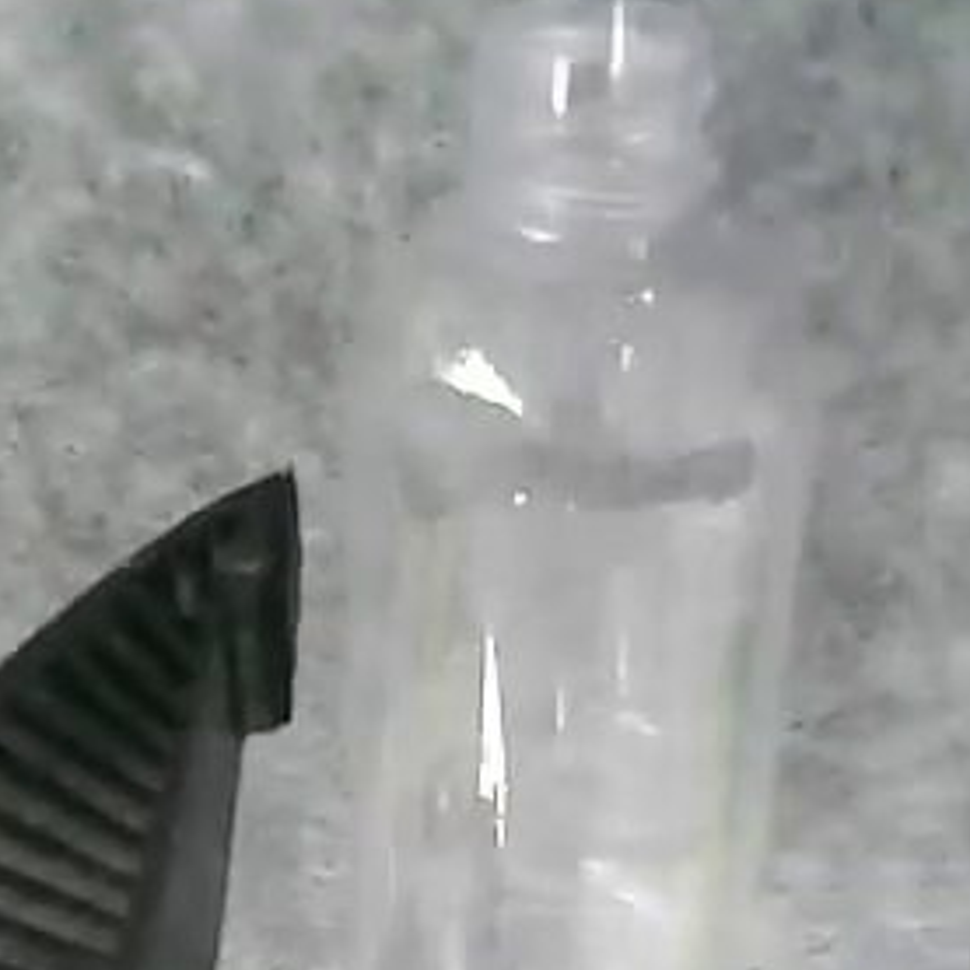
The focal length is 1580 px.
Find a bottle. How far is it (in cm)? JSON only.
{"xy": [579, 390], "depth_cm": 15.4}
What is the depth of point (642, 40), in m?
0.149
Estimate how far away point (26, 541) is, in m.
0.175
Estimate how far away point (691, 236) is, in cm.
15.6
